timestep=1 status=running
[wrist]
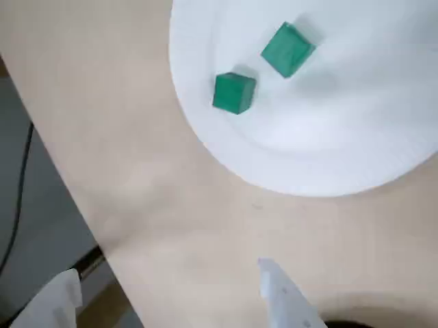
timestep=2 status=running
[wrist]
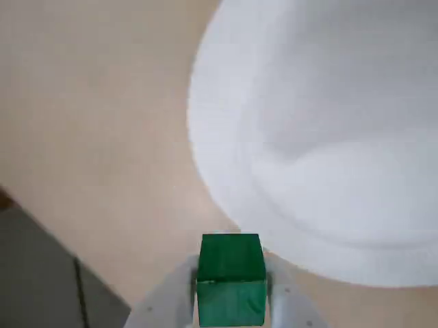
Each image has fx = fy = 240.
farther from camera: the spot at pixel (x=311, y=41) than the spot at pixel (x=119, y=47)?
No

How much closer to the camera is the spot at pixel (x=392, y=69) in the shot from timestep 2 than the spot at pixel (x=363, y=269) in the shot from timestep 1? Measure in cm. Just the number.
7.8

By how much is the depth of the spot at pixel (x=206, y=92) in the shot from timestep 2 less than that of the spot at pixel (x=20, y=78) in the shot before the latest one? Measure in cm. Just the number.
13.1

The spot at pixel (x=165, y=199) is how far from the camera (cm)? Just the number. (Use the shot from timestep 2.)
16.7

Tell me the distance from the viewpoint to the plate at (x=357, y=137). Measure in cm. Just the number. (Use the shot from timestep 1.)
13.7

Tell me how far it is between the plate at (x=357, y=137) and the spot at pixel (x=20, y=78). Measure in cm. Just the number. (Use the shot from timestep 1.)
31.7

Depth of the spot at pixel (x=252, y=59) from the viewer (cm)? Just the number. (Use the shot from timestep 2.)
11.1

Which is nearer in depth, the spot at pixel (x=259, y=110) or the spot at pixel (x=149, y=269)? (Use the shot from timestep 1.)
spot at pixel (x=259, y=110)

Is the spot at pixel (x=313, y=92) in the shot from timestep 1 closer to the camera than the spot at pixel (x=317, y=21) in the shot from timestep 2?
No

